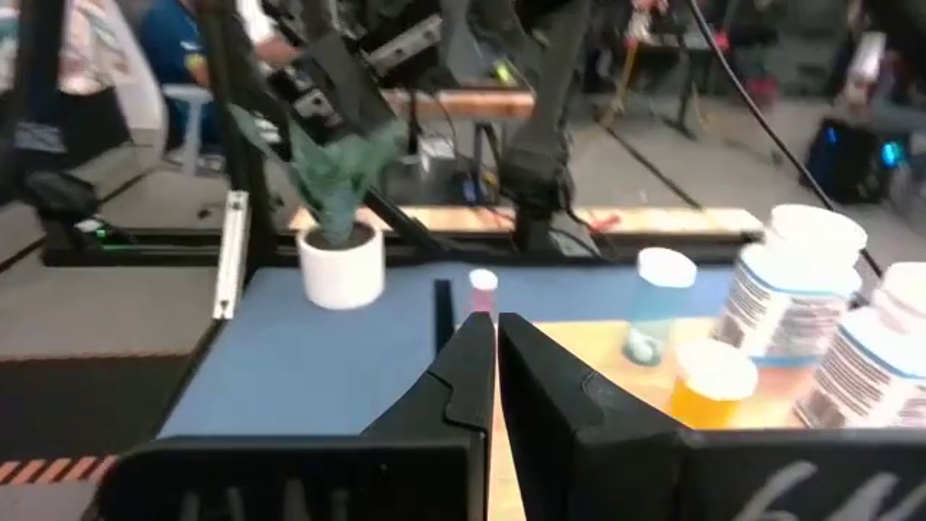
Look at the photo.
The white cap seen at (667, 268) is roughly 0.03 m across.
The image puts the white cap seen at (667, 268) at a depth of 0.23 m.
